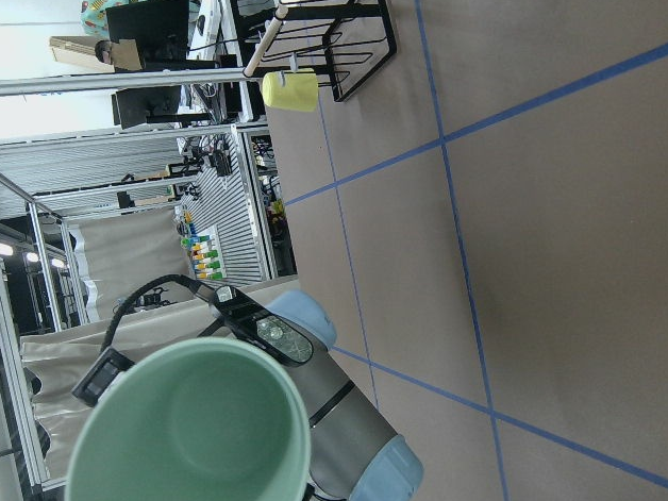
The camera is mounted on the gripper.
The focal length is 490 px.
Which is the closer of the two, the surface at (x=473, y=27) or the surface at (x=300, y=76)?
1: the surface at (x=300, y=76)
2: the surface at (x=473, y=27)
-> 2
Tell me the distance between the surface at (x=360, y=301) and the surface at (x=473, y=27).
1: 633 millimeters
2: 339 millimeters
-> 1
Is the surface at (x=565, y=385) less than 400 millimeters from the camera?
1: No
2: Yes
-> 1
Quick one: depth of the surface at (x=360, y=301)?
1: 2015 millimeters
2: 1086 millimeters
-> 2
Out of the surface at (x=488, y=350) and the surface at (x=615, y=33), which is closer in?
1: the surface at (x=488, y=350)
2: the surface at (x=615, y=33)
-> 2
